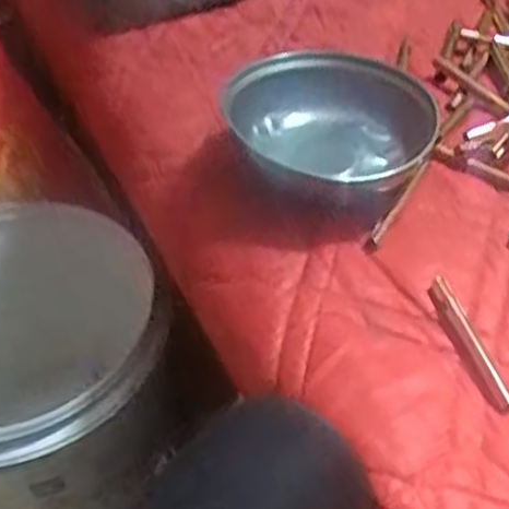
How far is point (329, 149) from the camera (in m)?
0.506
